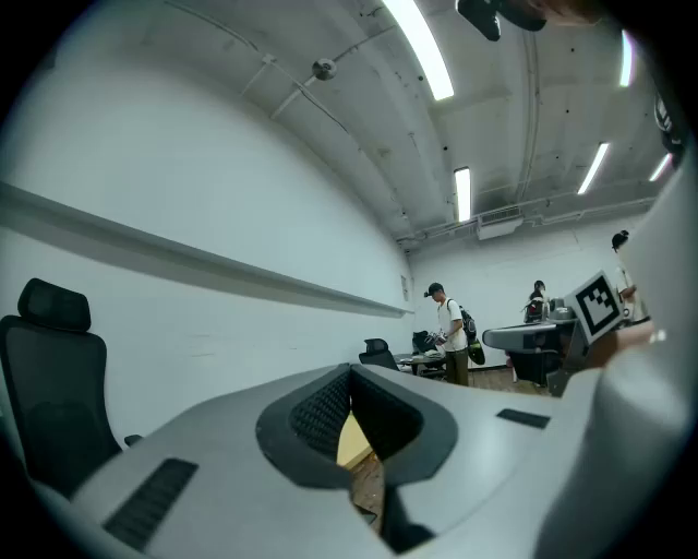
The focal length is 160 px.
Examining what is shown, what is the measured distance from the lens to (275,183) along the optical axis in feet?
3.579

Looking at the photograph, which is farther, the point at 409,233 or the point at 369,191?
the point at 409,233

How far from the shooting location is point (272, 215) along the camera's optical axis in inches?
40.51

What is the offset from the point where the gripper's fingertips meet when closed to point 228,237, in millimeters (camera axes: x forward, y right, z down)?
(650, -649, -289)

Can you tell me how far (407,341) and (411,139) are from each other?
3.309 meters

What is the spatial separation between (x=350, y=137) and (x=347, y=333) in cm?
203.9

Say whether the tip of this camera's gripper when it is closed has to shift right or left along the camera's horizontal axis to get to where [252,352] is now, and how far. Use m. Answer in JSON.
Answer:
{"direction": "left", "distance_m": 0.568}

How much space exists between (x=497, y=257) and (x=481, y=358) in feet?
8.130

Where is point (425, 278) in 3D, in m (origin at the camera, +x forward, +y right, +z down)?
(3.678, 1.845, -0.054)

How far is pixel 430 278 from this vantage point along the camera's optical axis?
3.620m

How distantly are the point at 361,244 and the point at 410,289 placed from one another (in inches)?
84.20

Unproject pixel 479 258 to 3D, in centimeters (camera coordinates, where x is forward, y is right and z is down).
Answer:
(312.5, 296.5, -52.0)

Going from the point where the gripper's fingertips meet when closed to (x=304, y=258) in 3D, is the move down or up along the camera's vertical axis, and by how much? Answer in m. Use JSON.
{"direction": "up", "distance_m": 0.228}

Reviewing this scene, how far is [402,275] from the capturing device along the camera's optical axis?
10.957ft

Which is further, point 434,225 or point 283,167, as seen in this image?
point 434,225

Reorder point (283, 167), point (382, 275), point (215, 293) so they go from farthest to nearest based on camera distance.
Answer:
1. point (382, 275)
2. point (283, 167)
3. point (215, 293)

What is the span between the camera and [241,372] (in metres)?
0.762

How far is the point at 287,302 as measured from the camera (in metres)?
1.132

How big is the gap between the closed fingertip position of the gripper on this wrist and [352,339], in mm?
1676

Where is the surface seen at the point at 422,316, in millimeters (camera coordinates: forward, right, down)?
(3495, 1691, 788)

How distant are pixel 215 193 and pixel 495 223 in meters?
4.167

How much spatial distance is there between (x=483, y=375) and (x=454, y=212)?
321.5cm

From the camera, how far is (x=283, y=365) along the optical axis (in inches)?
39.05

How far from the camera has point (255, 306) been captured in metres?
0.934

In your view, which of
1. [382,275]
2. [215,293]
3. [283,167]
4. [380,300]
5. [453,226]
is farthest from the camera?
[453,226]

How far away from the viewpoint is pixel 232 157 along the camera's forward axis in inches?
31.69

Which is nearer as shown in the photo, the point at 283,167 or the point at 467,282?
the point at 283,167
